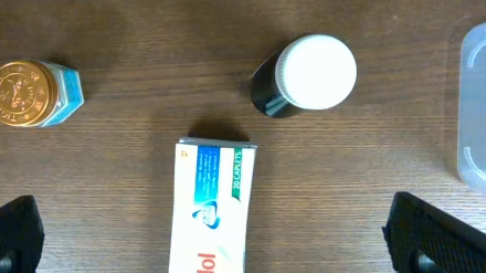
<question>What is the projected distance from the fingertips to the white carton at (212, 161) along the approach direction, in cm?</question>
<answer>10.8 centimeters</answer>
<question>Is the closest approach of the TCP's axis to the white carton within 3 centimeters? Answer yes or no.</question>
<answer>no</answer>
